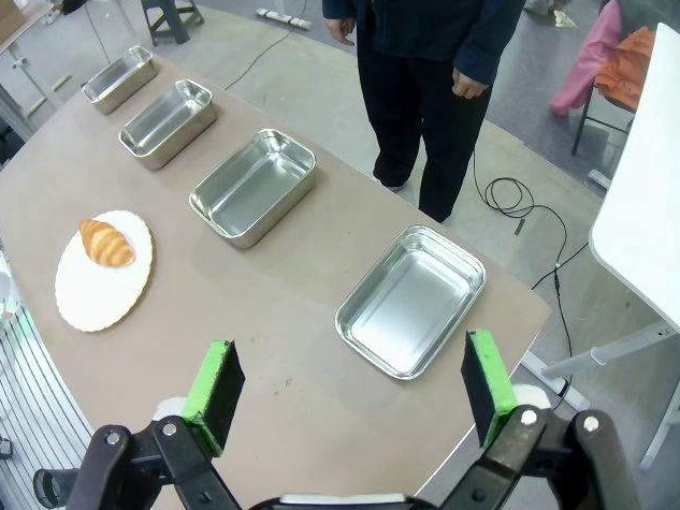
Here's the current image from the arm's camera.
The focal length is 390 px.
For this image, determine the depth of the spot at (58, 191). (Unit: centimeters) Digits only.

68.9

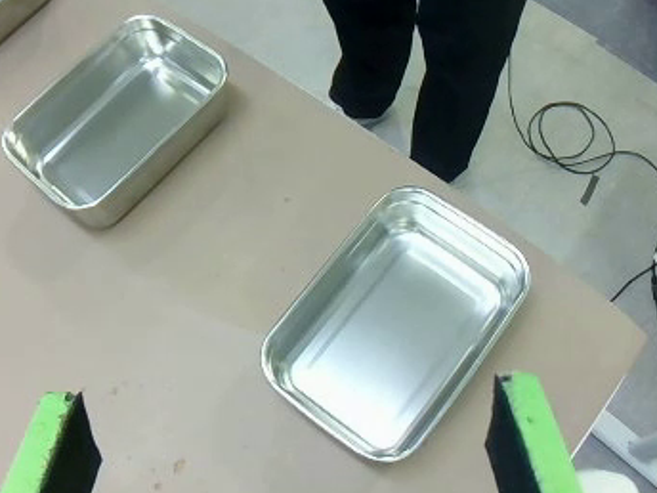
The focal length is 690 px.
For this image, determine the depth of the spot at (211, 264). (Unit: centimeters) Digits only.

54.9

